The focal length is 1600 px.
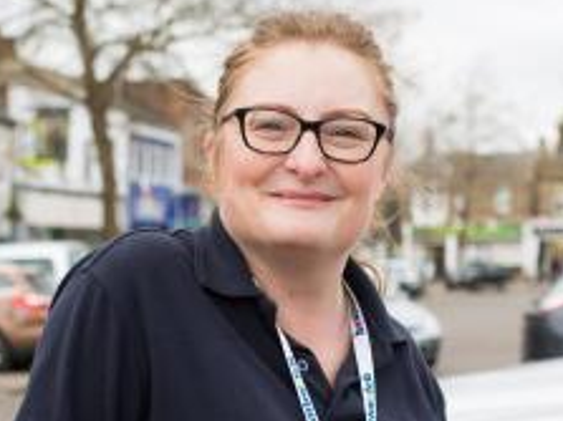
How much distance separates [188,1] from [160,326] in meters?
27.3

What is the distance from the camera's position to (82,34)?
1129 inches

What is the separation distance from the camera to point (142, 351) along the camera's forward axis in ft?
6.06

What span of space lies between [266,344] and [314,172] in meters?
0.22

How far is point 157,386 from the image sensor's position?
1.83m

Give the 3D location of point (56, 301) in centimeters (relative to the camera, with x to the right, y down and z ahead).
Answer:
(-27, 11, 189)

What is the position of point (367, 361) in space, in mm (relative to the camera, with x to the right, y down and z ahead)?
(110, 194, 2041)

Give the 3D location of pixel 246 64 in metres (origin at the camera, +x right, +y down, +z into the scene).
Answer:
(-0.04, -0.18, 2.03)

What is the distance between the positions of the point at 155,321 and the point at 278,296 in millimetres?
215

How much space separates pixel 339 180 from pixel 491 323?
38.3m

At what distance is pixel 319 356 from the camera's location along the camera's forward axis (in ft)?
6.56

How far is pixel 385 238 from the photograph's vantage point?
2.75m

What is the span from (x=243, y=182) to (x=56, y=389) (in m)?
0.36

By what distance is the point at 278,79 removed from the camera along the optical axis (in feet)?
6.54

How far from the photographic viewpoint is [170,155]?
7139cm

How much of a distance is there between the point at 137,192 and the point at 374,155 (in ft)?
199

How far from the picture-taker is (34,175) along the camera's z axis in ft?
172

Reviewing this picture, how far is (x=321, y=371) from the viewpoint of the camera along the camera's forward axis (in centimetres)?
198
